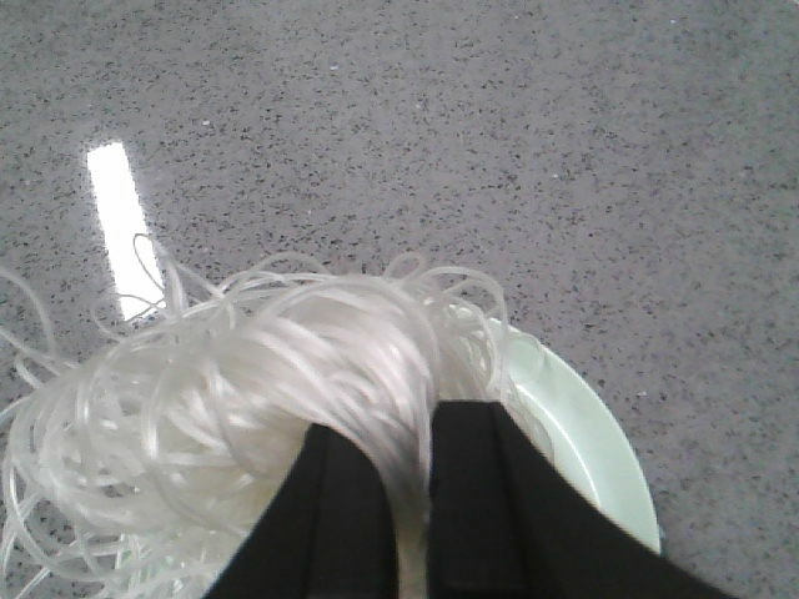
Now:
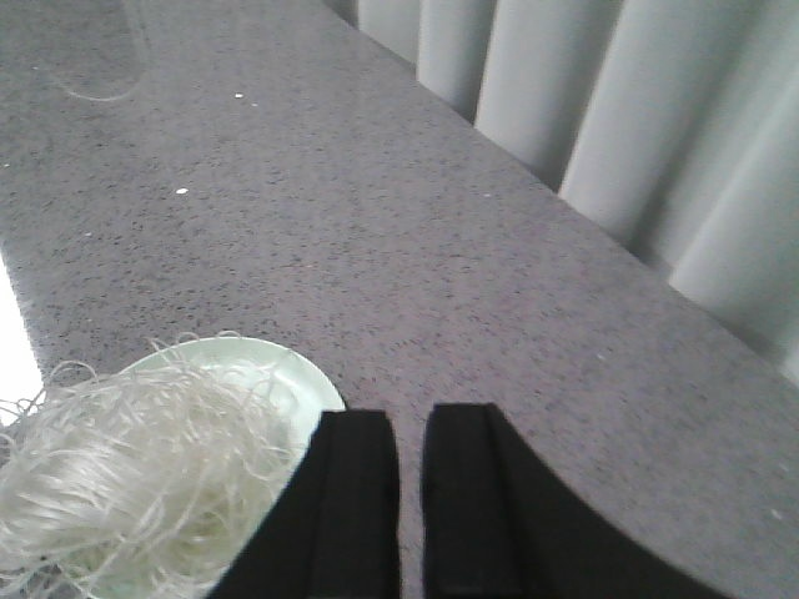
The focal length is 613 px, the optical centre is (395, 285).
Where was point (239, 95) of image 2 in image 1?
out of view
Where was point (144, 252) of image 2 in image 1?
[285, 152]
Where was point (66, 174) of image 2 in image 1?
[183, 38]
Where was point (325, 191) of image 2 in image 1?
[546, 73]
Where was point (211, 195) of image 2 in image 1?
[378, 73]
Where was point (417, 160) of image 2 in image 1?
[689, 30]
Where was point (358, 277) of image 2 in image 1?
[613, 210]
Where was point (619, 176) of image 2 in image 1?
out of view
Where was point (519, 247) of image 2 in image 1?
out of view
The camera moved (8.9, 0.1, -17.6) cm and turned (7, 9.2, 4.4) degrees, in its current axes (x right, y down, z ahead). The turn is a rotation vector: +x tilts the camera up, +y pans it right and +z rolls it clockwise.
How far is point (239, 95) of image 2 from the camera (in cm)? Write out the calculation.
In image 1: out of view, so can't triangulate
Depth by eye ≈ 68.9 cm
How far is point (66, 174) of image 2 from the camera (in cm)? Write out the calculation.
In image 1: (183, 38)
Lens distortion: small
Without the rotation = (183, 38) rotated by (-7, -9.2, -4.4) degrees = (60, 128)
Disparity in y = 128 - 174 = -46 px
Pixels from centre = 128 - 285 = -157 px
Depth = (focal length · move down - pixels from centre · move ahead) / disparity = (613 · 0.1 - (-157) · (-17.6)) / (-46) = (61.3 - 2763.2) / (-46) = -2701.9 / (-46) = 58.7 cm
